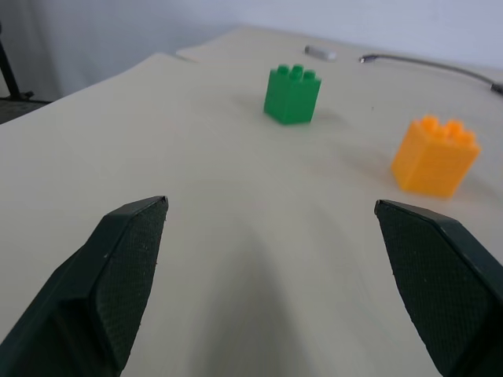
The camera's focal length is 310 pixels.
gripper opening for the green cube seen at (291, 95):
0.046 metres
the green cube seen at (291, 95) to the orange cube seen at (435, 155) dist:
0.123 metres
